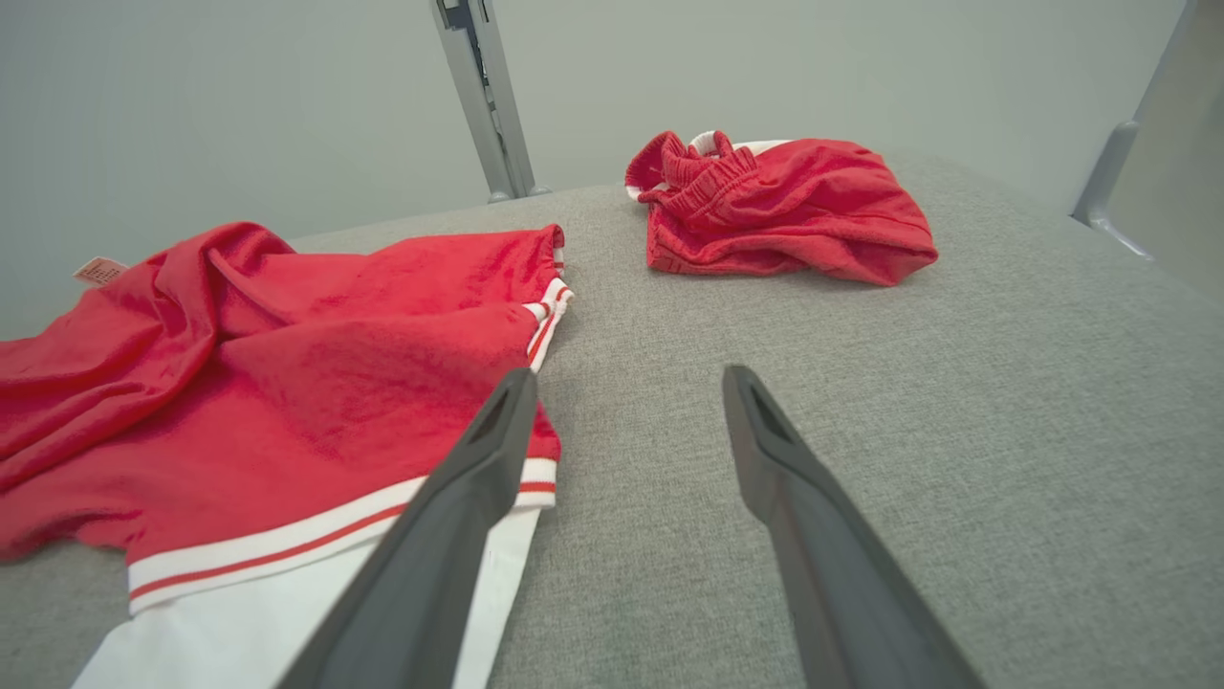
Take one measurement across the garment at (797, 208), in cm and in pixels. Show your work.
Physical size ≈ 17.4 cm
Edge pixels: (634, 198), (924, 216)
Size in the image = √((924 - 634)² + (216 - 198)²) = 291 px
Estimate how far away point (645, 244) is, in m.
0.31
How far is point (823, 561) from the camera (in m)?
0.06
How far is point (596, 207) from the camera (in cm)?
37.4
